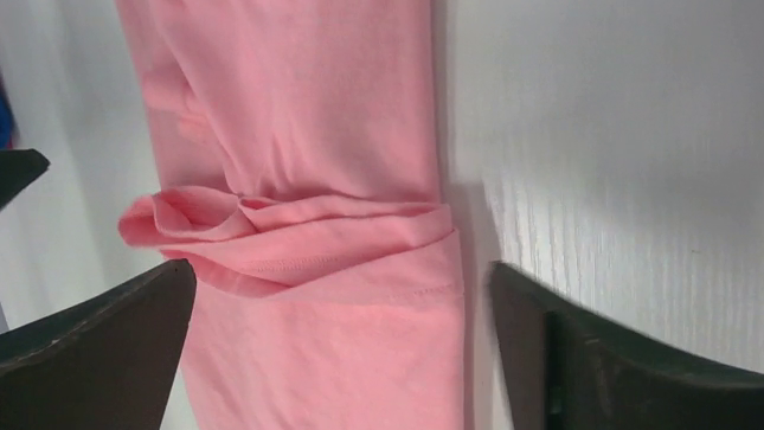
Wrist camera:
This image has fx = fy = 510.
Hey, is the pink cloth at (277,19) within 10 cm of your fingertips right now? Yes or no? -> No.
